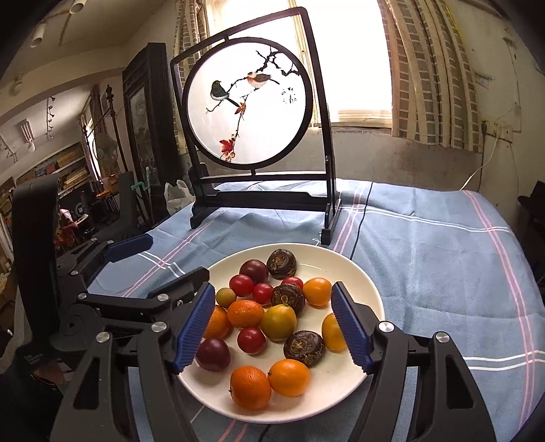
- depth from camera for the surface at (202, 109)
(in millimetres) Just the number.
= 397
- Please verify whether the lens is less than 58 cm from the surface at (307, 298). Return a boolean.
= true
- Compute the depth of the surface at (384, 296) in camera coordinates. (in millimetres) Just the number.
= 247
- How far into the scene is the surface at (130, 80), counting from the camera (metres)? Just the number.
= 1.154
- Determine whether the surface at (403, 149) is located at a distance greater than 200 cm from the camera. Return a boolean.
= false
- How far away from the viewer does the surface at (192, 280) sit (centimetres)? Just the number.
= 14.2
